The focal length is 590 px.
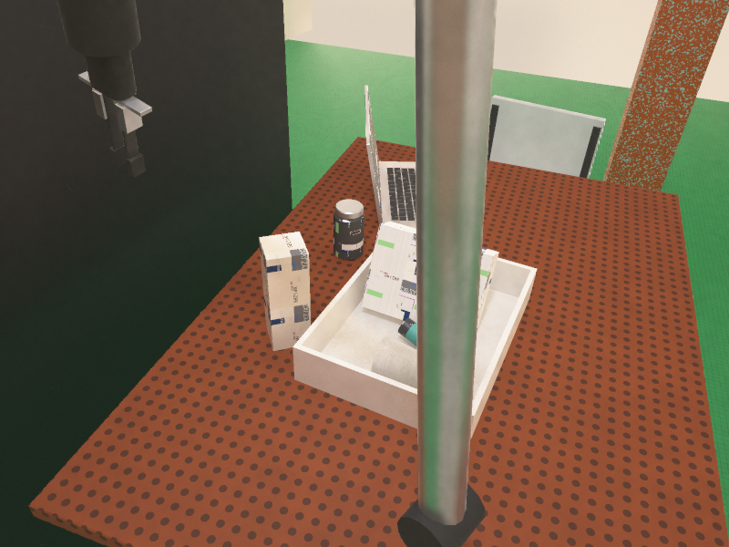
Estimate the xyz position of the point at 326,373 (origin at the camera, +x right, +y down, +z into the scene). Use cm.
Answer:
(-6.0, 15.8, 94.2)

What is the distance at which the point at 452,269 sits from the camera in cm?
42.7

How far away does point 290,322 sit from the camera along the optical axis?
3.320ft

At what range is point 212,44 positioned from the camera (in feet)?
4.456

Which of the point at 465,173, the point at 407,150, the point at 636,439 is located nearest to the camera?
the point at 465,173

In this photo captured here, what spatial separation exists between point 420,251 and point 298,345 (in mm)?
548

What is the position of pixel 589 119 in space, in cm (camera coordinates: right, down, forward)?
(80.5, -55.0, 213.0)

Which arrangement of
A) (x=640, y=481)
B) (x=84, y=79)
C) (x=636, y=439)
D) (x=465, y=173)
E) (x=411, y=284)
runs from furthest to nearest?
(x=411, y=284), (x=636, y=439), (x=640, y=481), (x=84, y=79), (x=465, y=173)

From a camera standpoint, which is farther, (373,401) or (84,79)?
(373,401)

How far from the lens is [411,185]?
4.963 ft

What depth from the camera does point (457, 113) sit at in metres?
0.366

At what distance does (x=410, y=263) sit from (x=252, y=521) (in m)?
0.495

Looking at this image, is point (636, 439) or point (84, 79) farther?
point (636, 439)

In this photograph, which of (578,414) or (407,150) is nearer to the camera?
(578,414)

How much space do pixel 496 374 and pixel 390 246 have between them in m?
0.287

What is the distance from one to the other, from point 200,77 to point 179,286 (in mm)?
497

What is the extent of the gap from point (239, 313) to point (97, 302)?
304 millimetres

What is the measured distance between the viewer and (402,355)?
94.7cm

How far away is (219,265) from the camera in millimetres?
1626

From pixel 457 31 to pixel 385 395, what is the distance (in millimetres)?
653

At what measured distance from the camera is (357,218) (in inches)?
47.50

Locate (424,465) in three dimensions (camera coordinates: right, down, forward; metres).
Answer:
(0.056, 0.179, 0.555)

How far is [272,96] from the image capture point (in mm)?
1698
